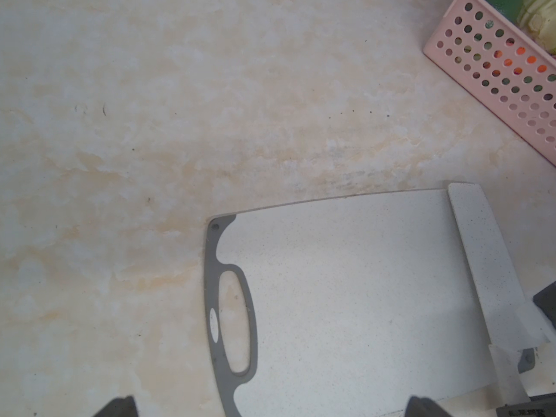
Tell me the gap between the fingertips and the cutting board near (369, 332).
A. 42.2 centimetres
B. 22.1 centimetres
-> B
